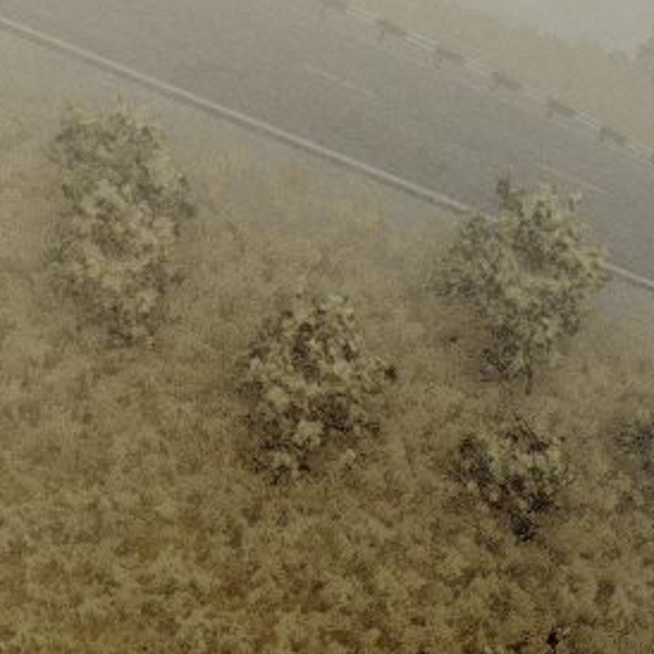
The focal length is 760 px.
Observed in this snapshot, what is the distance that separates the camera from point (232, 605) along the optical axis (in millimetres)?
10968

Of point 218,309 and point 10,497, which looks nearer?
point 10,497

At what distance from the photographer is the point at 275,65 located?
21931 mm

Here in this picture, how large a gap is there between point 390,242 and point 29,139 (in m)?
7.98

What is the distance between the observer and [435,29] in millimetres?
28490

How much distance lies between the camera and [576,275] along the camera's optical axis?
1465cm

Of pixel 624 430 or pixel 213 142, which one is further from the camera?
pixel 213 142

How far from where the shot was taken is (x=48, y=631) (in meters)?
9.99

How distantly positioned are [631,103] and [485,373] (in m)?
18.2

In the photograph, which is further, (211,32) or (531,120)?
(531,120)

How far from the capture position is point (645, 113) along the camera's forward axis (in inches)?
1139

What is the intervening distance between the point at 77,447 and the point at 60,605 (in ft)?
7.45

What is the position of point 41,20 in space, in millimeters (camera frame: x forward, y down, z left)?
(19862, -7393, 6919)

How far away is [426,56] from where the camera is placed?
1041 inches

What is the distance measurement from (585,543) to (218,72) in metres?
14.8

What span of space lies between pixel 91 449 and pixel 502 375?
8215mm

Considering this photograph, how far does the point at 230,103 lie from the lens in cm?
1997

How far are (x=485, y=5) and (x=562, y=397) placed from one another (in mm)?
22397

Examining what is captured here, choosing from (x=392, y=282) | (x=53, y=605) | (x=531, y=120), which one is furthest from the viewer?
(x=531, y=120)

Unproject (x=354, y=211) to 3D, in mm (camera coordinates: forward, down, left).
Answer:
(17829, -2577, -677)

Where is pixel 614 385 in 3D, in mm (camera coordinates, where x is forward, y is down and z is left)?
(17062, 1384, -6596)

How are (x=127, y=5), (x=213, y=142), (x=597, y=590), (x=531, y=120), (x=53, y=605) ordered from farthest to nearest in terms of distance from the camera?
(x=531, y=120) > (x=127, y=5) > (x=213, y=142) > (x=597, y=590) > (x=53, y=605)
